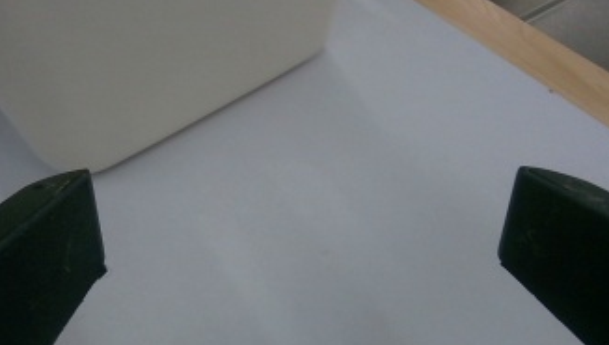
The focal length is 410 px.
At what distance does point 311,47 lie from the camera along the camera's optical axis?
0.320m

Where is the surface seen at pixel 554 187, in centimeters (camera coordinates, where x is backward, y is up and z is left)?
(-8.1, -0.3, -4.7)

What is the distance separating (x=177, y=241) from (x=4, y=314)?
18.9 cm

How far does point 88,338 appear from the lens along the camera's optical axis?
203 millimetres

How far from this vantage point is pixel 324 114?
31.5 centimetres

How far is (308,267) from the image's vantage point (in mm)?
242

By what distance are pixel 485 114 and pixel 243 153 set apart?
0.637 ft

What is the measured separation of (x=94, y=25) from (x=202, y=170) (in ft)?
0.388

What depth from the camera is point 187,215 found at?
0.827 feet

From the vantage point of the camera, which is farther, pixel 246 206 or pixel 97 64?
pixel 246 206

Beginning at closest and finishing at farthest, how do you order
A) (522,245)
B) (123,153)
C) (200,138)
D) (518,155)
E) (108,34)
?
(522,245) < (108,34) < (123,153) < (200,138) < (518,155)

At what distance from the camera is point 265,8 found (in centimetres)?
24.9

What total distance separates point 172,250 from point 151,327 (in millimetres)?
46

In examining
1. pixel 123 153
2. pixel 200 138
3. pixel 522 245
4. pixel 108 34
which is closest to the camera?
pixel 522 245

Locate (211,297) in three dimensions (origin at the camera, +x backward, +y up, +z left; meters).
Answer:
(-0.224, -0.071, 0.053)

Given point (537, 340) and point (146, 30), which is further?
point (537, 340)

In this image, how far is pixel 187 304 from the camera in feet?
0.721

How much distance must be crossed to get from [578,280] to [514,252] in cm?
1.4

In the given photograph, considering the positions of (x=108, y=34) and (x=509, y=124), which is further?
(x=509, y=124)

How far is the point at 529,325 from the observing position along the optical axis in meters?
0.237

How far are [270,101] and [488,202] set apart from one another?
17.2 cm

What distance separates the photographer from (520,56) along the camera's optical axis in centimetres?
39.7

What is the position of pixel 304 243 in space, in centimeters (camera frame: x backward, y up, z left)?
(-25.0, -4.4, 0.0)
